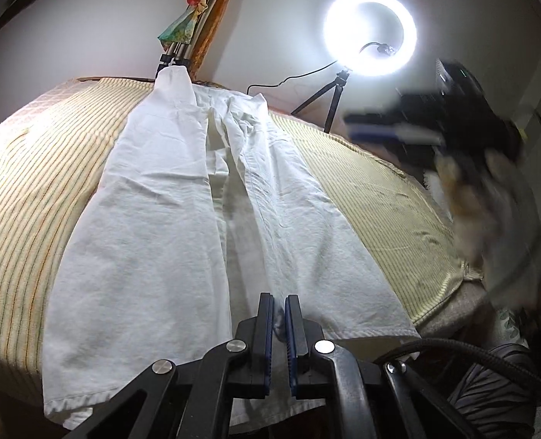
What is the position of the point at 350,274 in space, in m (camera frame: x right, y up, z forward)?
(0.064, -0.043, 0.176)

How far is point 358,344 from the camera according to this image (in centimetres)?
13.3

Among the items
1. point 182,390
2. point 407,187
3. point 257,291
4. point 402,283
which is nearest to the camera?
point 182,390

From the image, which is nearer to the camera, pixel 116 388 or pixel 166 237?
pixel 116 388

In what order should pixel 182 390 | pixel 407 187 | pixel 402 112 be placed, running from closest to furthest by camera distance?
pixel 182 390 → pixel 402 112 → pixel 407 187

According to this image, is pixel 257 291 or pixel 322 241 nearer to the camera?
pixel 257 291

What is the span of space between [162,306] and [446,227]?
2.206 feet

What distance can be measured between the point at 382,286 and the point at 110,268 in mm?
197

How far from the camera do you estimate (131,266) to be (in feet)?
0.38

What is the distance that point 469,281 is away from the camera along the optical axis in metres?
0.36

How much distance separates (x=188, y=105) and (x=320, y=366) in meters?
0.35

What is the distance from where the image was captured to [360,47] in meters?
0.48

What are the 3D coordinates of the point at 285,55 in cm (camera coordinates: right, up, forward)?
(3.7, 44.0, 52.1)

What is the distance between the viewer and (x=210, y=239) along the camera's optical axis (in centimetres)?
15.3

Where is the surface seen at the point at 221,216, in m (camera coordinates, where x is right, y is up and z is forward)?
(-0.038, 0.003, 0.183)

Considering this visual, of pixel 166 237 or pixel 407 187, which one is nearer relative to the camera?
pixel 166 237

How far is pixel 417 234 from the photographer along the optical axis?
369 millimetres

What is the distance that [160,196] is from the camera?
0.527ft

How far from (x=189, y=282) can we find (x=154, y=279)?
21mm

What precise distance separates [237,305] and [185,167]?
131mm

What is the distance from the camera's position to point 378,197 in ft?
1.32

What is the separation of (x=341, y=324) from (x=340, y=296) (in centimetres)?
2.2

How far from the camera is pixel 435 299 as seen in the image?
0.778 feet
